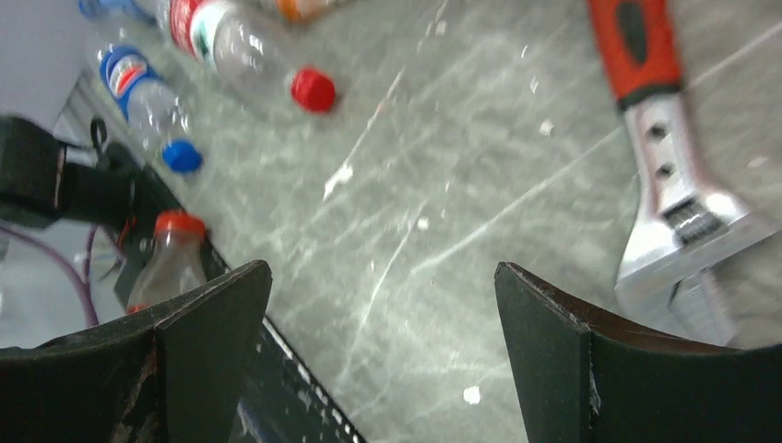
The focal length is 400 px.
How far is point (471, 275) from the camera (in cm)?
24.2
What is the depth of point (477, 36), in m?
0.27
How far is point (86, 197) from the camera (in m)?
0.39
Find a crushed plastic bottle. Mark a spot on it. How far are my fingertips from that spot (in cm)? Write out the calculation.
Where the fingertips would meet: at (382, 270), depth ~ 14.9 cm
Crushed plastic bottle: at (145, 97), depth ~ 40.3 cm
Forward = object depth - fingertip depth = 40.3 - 14.9 = 25.4 cm
Right of the fingertips ~ -25.1 cm
Down from the fingertips ~ -14.3 cm
Straight-line distance = sqrt(forward**2 + right**2 + down**2) = sqrt(25.4**2 + (-25.1)**2 + (-14.3)**2) = 38.5 cm
